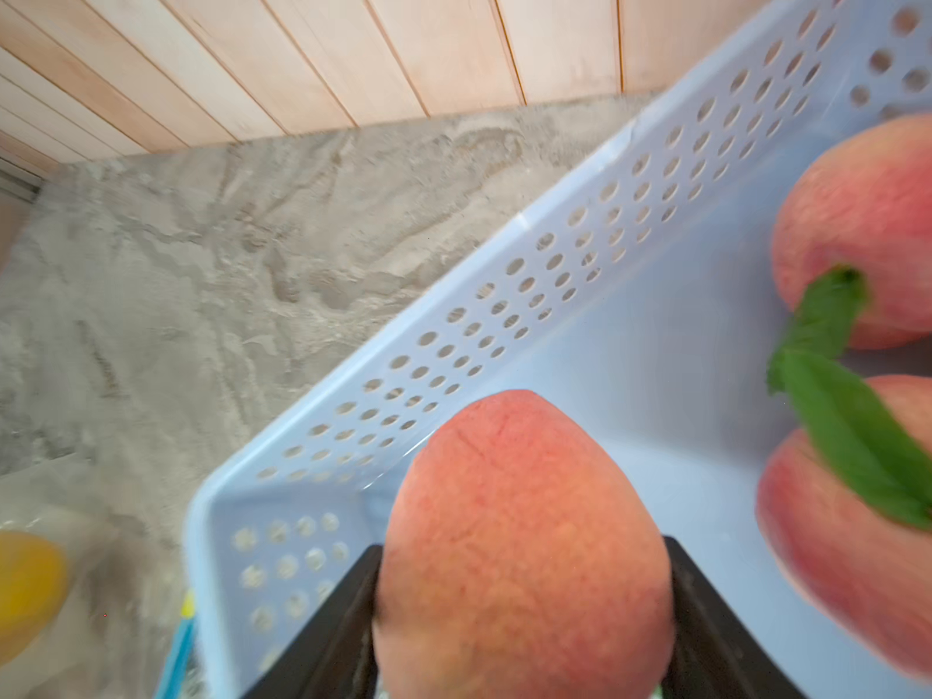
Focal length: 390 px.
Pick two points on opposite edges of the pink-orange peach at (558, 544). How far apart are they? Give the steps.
Actual span ≈ 5.8 cm
Edge pixels: (385, 544), (663, 544)
Span in the image = 663 − 385 = 278 px
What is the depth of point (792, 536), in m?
0.112
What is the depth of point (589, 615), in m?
0.068
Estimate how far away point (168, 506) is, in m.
0.278
